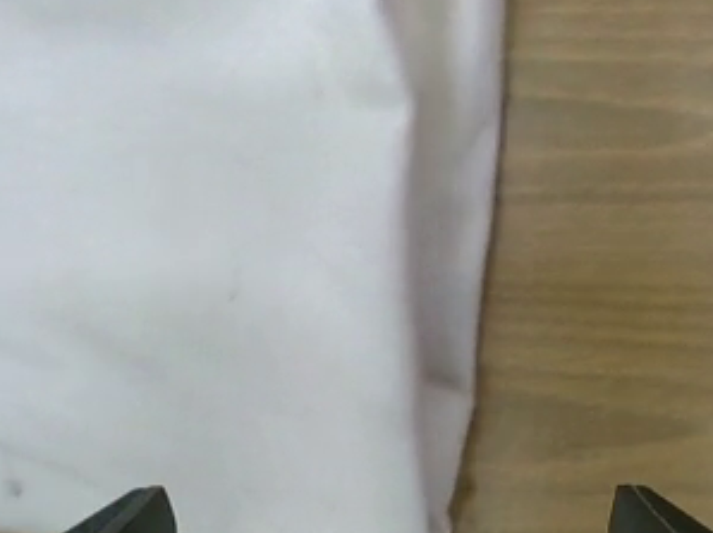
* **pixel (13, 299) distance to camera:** 10 inches
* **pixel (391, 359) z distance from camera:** 8 inches
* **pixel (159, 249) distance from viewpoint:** 9 inches
